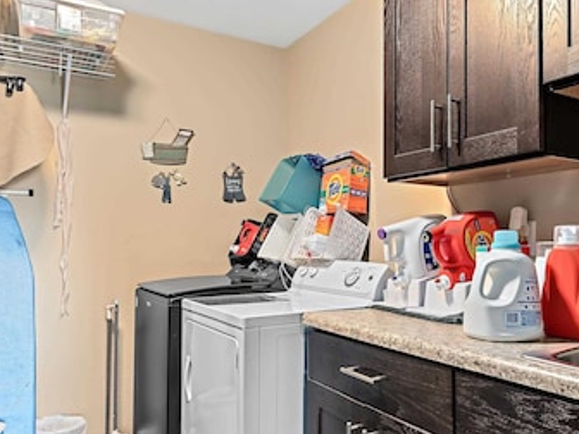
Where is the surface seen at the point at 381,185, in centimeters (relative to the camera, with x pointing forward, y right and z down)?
(249, 45, -15)

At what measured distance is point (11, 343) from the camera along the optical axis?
107 inches

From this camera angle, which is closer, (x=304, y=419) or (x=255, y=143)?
(x=304, y=419)

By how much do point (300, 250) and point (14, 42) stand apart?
5.16ft

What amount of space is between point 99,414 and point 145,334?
0.63 m

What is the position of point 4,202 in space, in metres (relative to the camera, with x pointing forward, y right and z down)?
(2.79, -1.36, -0.06)

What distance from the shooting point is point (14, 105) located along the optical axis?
8.92 ft

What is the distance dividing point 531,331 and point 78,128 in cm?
251

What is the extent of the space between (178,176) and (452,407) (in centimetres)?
233

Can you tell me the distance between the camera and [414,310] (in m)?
1.64

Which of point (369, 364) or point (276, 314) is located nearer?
point (369, 364)

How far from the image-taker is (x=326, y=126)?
2989mm

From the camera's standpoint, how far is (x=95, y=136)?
2.97m

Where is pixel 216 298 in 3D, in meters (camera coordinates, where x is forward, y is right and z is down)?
(2.26, -0.30, 0.35)

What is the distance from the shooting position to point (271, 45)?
11.2 ft

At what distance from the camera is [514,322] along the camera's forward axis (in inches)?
46.4

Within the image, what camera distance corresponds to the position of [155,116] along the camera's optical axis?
10.2 ft

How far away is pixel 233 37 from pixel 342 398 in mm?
2462

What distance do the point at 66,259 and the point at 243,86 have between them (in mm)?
1408

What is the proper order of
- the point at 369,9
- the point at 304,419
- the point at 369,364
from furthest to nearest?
the point at 369,9 > the point at 304,419 > the point at 369,364

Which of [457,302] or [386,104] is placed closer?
[457,302]

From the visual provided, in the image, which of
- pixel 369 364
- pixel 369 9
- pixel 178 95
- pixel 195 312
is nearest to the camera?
pixel 369 364

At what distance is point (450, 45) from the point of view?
163cm
